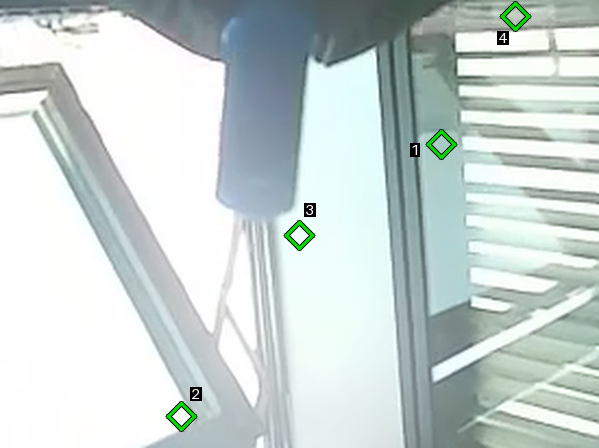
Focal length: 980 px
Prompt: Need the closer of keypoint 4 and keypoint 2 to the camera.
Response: Keypoint 4.

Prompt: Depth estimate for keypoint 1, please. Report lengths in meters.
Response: 0.872m.

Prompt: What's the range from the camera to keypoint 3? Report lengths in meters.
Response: 0.940m.

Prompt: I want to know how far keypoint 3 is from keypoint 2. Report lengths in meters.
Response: 0.249m.

